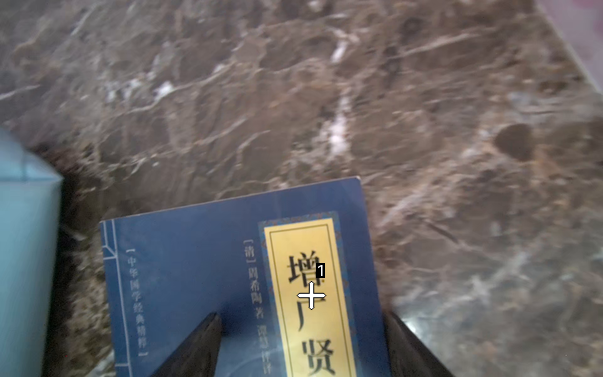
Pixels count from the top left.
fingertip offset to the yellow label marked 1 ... Right: 0.6 cm, then up: 0.9 cm, then back: 0.0 cm
